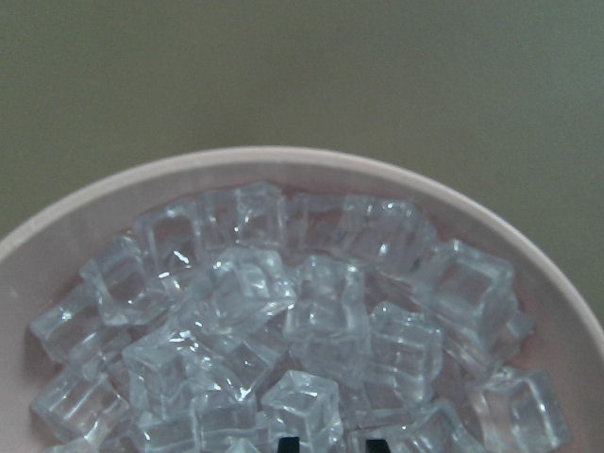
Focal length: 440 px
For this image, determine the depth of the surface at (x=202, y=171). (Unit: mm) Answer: 132 mm
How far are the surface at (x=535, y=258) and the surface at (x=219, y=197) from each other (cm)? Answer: 15 cm
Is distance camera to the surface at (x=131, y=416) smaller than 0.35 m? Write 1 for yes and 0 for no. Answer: 1
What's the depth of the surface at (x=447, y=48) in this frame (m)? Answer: 0.19 m
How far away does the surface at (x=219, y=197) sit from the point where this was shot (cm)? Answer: 14 cm
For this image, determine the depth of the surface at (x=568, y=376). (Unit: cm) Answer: 15 cm
